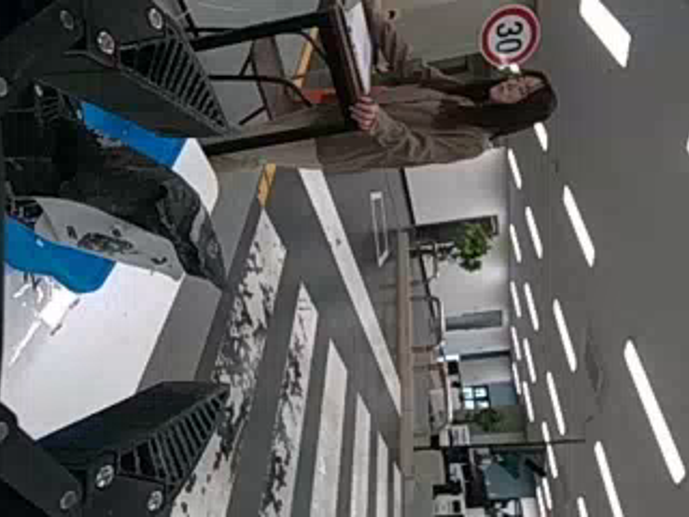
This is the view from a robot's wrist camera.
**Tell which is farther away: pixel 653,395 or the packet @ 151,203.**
pixel 653,395

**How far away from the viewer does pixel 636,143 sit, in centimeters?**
359.9 cm

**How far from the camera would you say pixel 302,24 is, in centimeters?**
124.4 cm

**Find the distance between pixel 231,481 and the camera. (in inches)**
87.2 in

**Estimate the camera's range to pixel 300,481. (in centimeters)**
294.9 cm

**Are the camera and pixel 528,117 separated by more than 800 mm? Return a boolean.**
true

